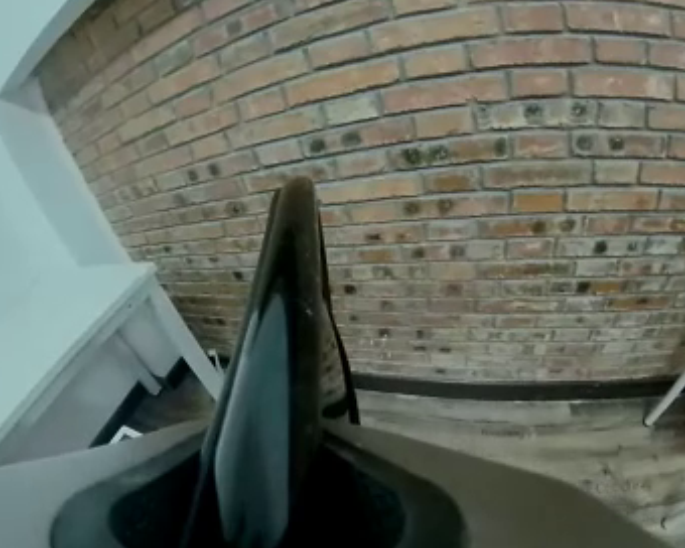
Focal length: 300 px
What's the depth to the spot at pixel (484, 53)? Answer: Approximately 18.4 inches
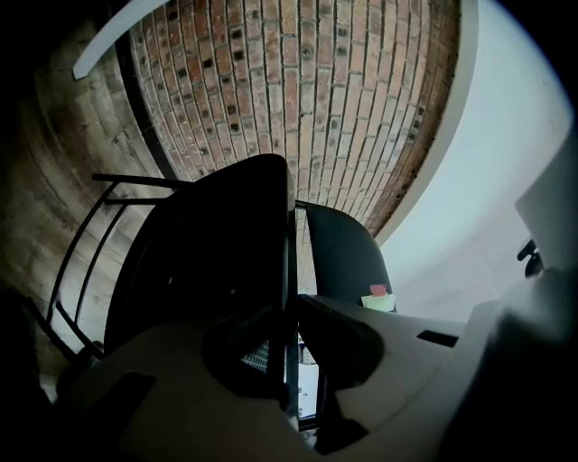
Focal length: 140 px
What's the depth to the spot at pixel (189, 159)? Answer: Approximately 21.5 inches
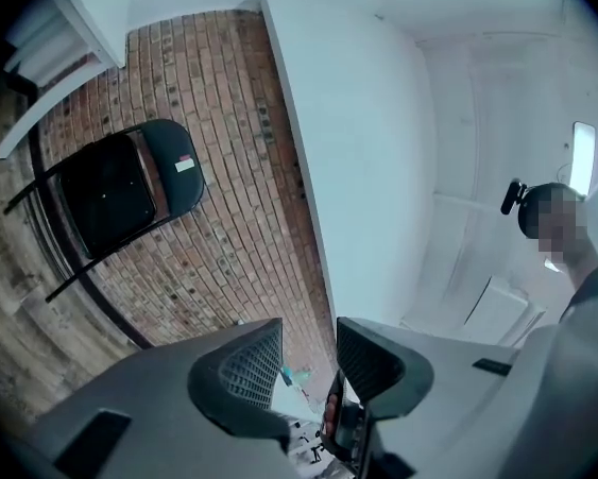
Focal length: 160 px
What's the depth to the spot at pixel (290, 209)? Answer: Approximately 37.0 inches
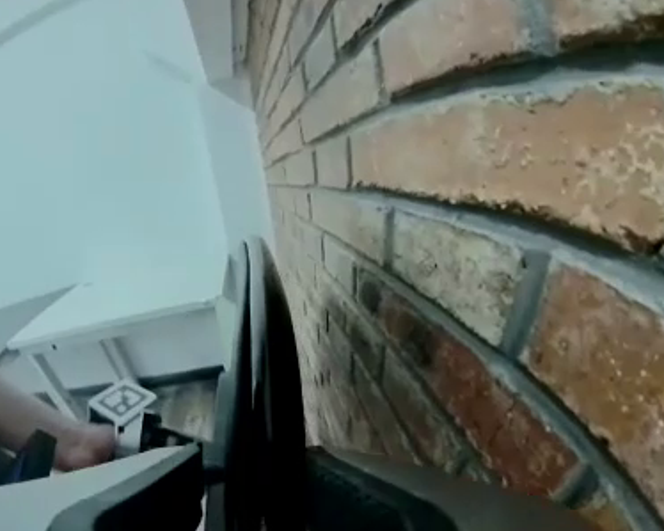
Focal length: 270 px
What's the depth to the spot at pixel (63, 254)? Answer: Approximately 34.2 inches
